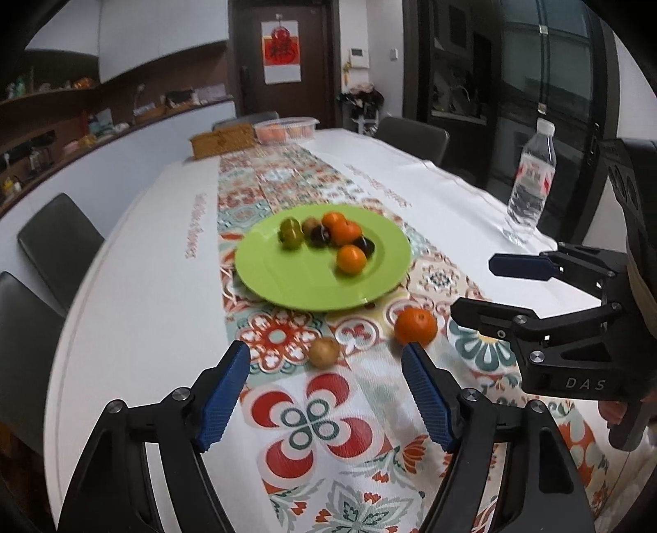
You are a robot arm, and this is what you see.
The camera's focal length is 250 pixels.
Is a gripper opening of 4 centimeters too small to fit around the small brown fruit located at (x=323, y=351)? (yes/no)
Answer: no
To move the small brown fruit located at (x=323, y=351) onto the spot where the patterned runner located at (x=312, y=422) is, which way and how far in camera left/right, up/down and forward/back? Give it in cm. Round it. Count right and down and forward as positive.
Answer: (-1, 5, -2)
